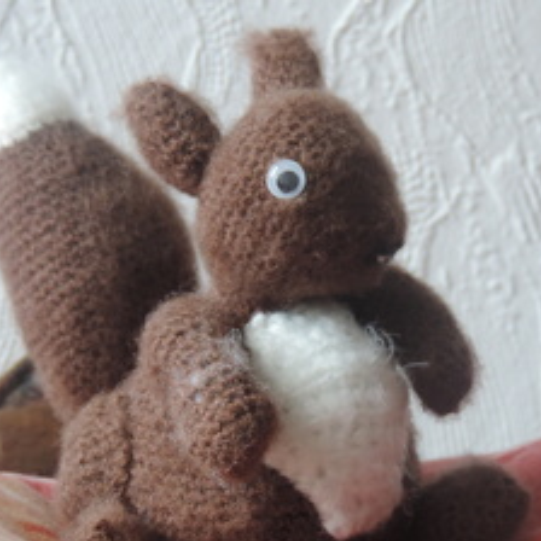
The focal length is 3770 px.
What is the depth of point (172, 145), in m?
1.038
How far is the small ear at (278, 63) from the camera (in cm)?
106.5
